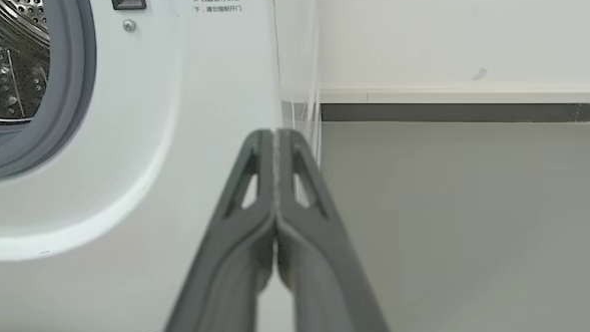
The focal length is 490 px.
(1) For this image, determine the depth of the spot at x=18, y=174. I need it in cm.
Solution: 42.8cm.
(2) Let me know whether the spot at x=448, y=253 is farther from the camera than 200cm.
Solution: Nope.
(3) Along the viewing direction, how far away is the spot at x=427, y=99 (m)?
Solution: 0.990m.
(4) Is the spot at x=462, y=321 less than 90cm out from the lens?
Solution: Yep.
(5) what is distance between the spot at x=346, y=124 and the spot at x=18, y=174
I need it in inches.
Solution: 28.2in.
